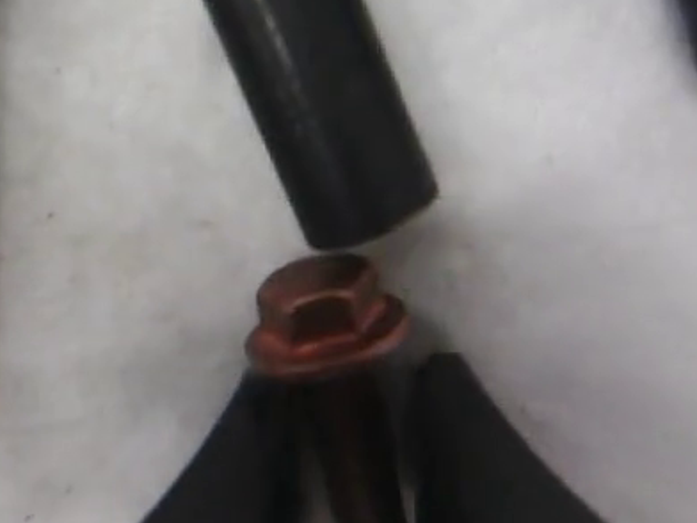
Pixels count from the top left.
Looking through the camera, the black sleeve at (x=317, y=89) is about 86 mm away.
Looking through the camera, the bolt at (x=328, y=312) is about 97 mm away.
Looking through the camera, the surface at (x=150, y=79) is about 101 mm away.
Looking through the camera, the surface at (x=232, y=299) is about 111 mm away.
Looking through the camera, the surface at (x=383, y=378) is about 114 mm away.
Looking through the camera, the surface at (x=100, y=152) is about 104 mm away.
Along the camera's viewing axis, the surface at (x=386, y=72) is 90 mm out.
